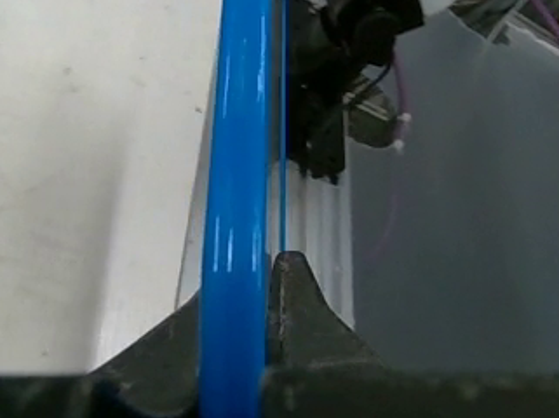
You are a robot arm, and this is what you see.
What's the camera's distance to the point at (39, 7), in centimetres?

49.3

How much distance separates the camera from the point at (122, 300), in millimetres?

416

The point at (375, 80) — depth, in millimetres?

659

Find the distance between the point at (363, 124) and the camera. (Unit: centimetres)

62.2

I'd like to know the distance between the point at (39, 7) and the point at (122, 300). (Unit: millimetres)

230

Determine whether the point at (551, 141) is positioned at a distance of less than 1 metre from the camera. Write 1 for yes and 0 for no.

1

